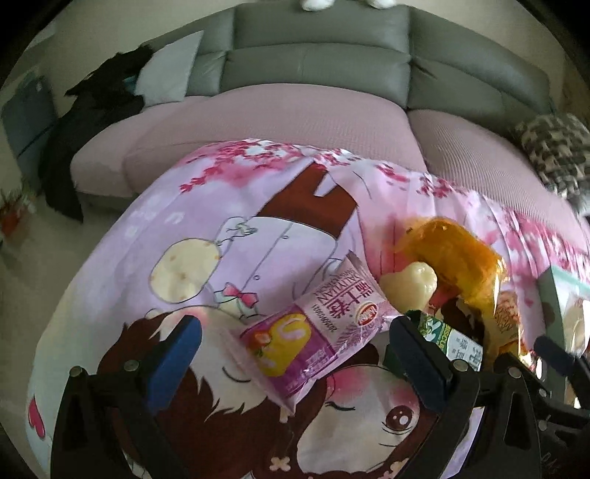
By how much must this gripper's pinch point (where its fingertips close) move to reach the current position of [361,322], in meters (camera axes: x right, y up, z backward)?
(0.038, -0.004, 0.010)

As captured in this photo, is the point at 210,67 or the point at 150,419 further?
the point at 210,67

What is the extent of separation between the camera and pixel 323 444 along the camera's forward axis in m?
0.10

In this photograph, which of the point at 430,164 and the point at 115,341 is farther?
the point at 430,164

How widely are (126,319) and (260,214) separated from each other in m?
0.15

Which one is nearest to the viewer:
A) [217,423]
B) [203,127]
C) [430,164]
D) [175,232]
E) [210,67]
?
[217,423]

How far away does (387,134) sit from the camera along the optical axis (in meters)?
0.38

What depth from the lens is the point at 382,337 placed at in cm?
14.5

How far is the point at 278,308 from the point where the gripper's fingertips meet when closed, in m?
0.03

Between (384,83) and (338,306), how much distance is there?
85.9 cm

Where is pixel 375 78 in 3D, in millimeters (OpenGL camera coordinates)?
(295, 634, -598)

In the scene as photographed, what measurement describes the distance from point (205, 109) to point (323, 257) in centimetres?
59.7

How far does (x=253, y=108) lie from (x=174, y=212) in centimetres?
39.9

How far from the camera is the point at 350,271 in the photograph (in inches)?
5.70

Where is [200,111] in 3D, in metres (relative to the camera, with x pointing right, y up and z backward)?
(-0.264, 0.400, -0.508)

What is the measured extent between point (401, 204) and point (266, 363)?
0.669 ft

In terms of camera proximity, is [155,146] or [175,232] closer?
[175,232]

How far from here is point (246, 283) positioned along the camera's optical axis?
0.535 feet

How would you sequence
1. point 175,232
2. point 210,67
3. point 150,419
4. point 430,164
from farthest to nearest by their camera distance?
point 210,67, point 430,164, point 175,232, point 150,419

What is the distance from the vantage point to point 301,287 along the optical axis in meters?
0.16

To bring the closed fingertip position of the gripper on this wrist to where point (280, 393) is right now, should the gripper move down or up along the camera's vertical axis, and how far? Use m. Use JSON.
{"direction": "down", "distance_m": 0.042}

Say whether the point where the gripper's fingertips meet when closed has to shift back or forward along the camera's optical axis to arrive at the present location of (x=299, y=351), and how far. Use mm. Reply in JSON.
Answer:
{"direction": "back", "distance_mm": 19}

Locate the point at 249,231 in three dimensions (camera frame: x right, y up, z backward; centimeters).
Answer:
(-3.9, 1.9, -19.3)

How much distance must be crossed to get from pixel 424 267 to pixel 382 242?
0.182ft

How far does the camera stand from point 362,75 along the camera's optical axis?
60.1cm

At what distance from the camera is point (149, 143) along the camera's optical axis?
0.46m

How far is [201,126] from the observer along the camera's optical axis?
0.44 m
